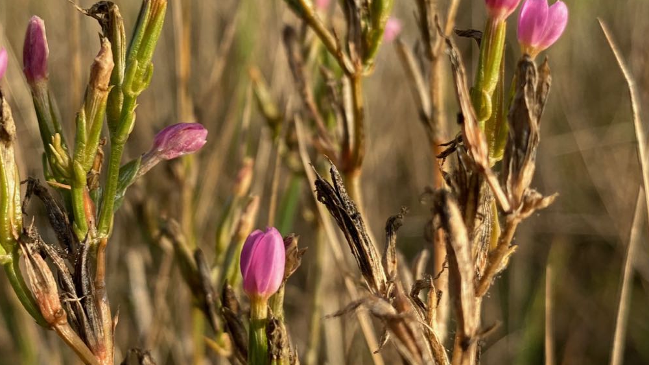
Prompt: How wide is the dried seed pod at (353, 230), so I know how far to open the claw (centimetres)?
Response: 0.2

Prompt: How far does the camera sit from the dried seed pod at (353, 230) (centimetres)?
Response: 10.6

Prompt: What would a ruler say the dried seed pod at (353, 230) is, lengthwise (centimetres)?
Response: 1.2

